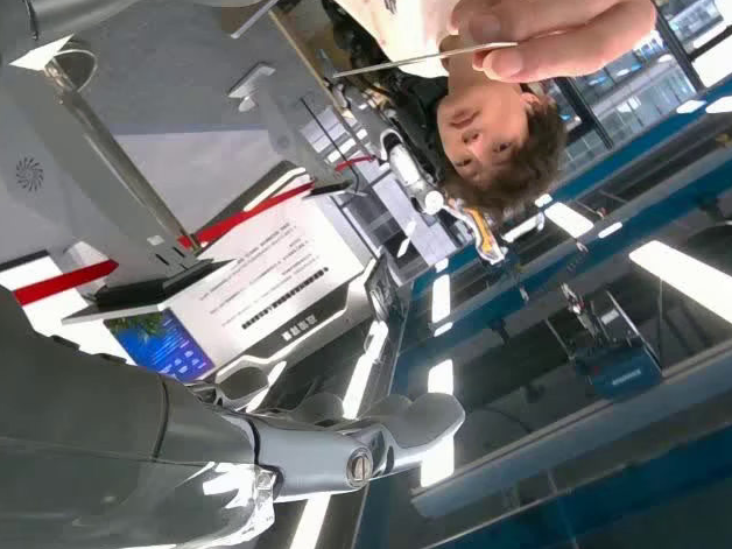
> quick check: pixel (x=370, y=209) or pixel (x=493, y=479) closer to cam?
pixel (x=493, y=479)
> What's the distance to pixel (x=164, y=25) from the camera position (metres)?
2.39
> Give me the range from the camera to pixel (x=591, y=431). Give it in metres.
2.30
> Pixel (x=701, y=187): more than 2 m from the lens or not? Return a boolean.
True
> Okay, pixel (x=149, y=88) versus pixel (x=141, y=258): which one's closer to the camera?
pixel (x=141, y=258)
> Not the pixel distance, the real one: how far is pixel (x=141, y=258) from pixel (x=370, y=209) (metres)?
5.80
